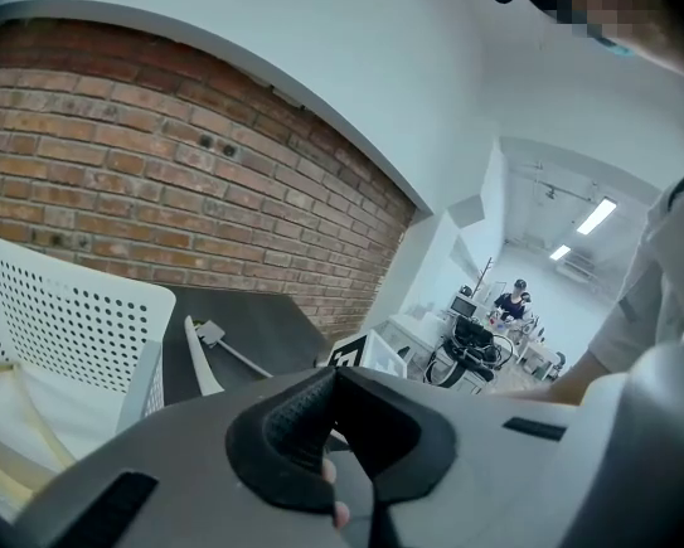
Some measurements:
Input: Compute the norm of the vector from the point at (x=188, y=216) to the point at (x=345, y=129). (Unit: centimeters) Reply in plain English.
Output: About 56.6 centimetres, straight-line.
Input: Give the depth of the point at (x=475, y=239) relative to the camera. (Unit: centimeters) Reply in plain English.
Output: 190.1 centimetres.
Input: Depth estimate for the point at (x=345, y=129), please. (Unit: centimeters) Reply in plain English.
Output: That's 54.2 centimetres.
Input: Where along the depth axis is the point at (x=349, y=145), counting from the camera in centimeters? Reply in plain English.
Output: Around 67.9 centimetres.
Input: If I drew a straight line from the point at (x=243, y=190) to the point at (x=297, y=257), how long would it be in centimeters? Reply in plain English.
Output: It comes to 33.2 centimetres.
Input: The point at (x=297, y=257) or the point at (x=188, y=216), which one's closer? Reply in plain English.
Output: The point at (x=188, y=216) is nearer.
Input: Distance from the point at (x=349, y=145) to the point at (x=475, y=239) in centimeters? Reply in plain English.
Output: About 192.7 centimetres.
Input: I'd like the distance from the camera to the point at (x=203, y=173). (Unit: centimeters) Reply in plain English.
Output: It's 42.0 centimetres away.
